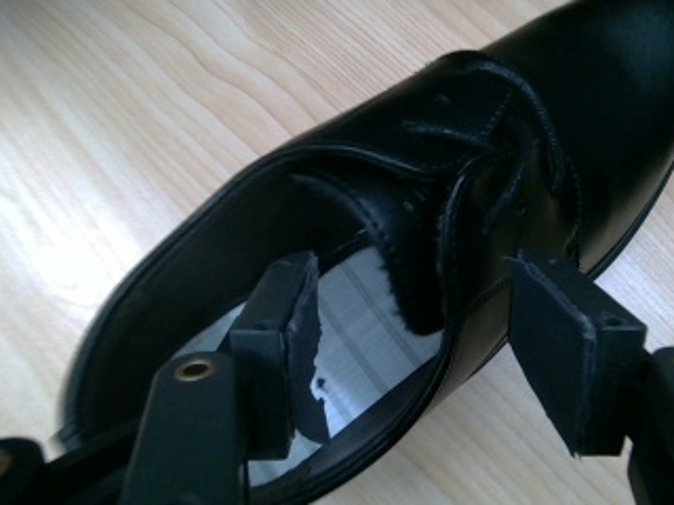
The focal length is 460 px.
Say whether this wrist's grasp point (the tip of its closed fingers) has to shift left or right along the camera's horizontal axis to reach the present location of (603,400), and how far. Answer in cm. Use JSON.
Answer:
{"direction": "right", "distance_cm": 2.3}

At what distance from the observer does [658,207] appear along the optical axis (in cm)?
20.4

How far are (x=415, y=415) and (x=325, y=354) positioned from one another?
0.210 feet

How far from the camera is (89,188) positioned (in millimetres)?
226

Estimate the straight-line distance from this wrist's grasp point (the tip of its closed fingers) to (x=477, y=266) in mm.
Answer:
16

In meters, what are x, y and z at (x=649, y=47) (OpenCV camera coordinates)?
(0.119, -0.079, 0.164)

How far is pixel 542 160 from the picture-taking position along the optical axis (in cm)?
12.4

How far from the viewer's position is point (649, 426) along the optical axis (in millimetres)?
62

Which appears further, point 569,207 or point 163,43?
point 163,43

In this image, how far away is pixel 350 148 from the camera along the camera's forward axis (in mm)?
107

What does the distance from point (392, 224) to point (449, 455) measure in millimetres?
124

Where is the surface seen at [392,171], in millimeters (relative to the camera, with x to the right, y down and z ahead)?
(13, -19, 106)

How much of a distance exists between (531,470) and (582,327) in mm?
143

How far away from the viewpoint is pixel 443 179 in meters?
0.108

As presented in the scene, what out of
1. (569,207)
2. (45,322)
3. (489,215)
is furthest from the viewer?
(45,322)

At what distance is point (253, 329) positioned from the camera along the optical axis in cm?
7.2

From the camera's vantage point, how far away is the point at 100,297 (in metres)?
0.213

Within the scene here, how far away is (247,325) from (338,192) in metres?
0.046

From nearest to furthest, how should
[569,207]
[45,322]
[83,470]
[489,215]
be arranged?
[83,470], [489,215], [569,207], [45,322]

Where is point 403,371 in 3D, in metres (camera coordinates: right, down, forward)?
(0.026, 0.046, 0.176)

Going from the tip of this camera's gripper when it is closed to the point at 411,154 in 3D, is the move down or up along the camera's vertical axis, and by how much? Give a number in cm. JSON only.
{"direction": "up", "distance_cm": 3.0}

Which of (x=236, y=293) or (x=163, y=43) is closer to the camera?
(x=236, y=293)

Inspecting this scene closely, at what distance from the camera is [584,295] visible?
0.075 m

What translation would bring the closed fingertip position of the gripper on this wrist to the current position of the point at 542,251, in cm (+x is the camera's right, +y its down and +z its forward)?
(4.2, -0.7, 1.9)

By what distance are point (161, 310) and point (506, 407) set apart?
141 millimetres

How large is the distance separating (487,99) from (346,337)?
0.098 metres

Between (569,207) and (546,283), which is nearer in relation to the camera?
(546,283)
